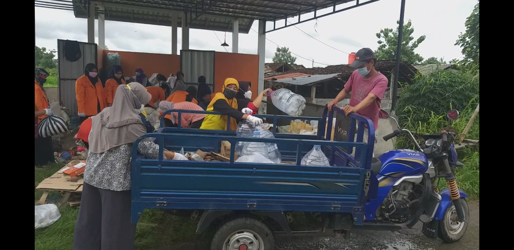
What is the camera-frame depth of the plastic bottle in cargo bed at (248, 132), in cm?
342.6
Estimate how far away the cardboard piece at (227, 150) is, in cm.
340.6
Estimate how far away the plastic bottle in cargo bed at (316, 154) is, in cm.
299.2
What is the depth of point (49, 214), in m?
3.461
